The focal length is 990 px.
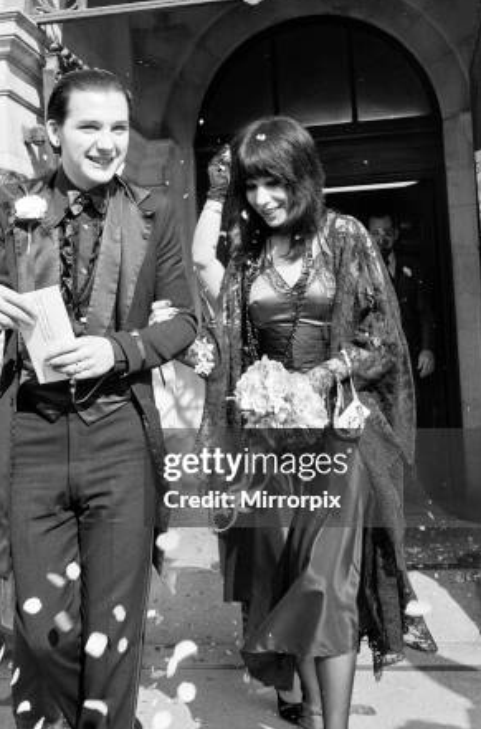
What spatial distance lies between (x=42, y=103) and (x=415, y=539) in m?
3.04

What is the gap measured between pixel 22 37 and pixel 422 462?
12.4 feet

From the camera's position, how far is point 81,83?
2.44 meters

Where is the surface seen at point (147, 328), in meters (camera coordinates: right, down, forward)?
(-0.24, -0.09, 2.55)

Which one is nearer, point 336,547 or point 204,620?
point 336,547

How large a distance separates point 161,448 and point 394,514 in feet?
2.59

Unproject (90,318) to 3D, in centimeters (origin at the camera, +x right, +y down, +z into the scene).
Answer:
(-38, -12, 248)

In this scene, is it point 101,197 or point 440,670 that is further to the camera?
point 440,670

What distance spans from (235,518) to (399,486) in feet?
1.66

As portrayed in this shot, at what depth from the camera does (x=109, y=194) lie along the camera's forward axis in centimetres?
257

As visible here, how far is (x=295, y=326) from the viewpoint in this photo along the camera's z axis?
2907 millimetres

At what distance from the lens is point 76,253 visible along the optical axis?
2529 mm

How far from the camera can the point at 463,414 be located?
673cm

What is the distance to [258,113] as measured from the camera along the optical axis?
274 inches

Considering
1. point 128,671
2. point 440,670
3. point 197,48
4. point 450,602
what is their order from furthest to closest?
point 197,48
point 450,602
point 440,670
point 128,671

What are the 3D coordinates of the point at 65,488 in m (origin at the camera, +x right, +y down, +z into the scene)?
(-0.44, 0.31, 2.49)

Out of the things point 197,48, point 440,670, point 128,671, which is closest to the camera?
point 128,671

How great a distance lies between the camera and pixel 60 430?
2.50m

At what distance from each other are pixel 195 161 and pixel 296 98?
0.84m

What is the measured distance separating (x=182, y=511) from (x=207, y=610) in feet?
4.53

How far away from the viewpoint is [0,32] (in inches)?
182

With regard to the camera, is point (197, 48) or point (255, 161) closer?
point (255, 161)

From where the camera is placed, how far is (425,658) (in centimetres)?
390
